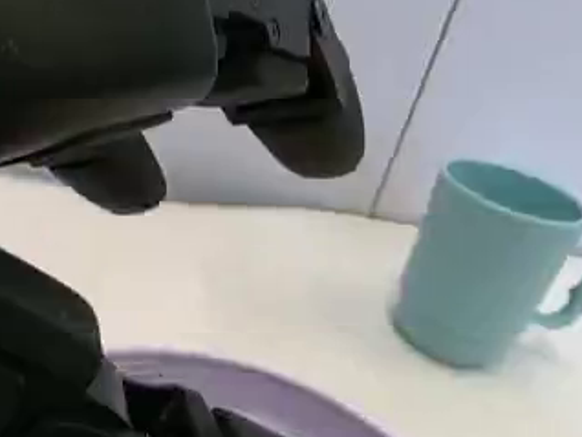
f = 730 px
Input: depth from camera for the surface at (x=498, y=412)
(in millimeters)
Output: 364 millimeters
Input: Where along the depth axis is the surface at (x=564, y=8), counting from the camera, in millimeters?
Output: 463 millimeters
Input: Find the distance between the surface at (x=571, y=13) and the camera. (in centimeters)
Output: 46.5 centimeters
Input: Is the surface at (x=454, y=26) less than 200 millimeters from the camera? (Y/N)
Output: N
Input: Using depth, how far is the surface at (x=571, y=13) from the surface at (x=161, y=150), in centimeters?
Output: 26.8 centimeters
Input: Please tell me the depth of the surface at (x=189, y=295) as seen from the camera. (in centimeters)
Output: 39.1 centimeters
